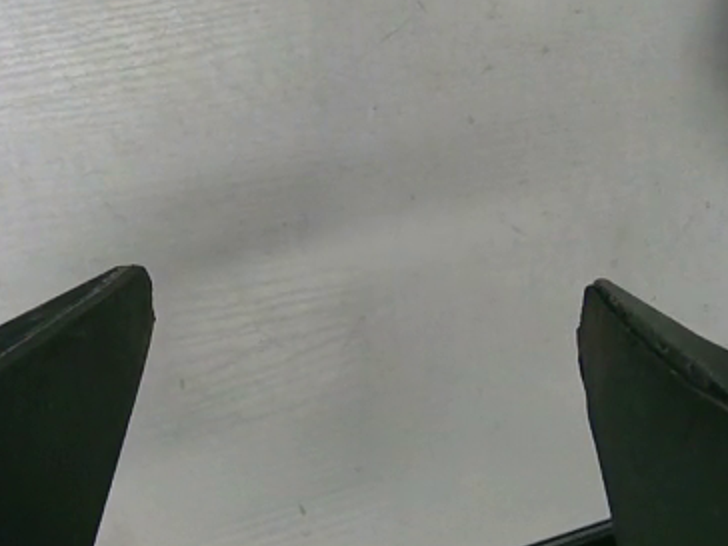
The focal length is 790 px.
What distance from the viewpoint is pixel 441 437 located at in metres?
0.30

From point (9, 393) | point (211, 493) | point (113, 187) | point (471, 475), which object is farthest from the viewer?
point (471, 475)

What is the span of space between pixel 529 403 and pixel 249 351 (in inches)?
4.40

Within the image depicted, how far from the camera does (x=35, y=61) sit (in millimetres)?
247

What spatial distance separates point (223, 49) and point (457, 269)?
11.5 centimetres

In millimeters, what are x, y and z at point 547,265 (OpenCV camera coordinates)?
(71, -3, 303)

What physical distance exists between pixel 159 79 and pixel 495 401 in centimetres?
17.1

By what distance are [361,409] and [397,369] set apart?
0.02m

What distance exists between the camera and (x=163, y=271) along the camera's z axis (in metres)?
0.27

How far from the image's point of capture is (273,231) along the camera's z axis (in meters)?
0.28

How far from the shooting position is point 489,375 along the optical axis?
30.5 centimetres

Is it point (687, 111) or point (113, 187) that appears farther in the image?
point (687, 111)

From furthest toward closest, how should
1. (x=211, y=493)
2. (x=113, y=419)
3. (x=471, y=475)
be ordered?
(x=471, y=475), (x=211, y=493), (x=113, y=419)

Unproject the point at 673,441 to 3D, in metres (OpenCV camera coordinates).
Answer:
(0.038, 0.021, 0.099)

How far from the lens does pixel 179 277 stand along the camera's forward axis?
27.0cm

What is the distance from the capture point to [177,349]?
10.82 inches

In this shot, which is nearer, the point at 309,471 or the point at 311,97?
the point at 311,97

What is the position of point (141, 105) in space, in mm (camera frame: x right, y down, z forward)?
(-73, -55, 257)

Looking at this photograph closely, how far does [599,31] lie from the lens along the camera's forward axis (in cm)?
29.1

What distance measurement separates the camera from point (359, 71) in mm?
272

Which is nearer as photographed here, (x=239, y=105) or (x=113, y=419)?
(x=113, y=419)

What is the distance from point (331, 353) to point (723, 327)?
167 millimetres

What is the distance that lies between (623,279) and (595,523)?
102 mm
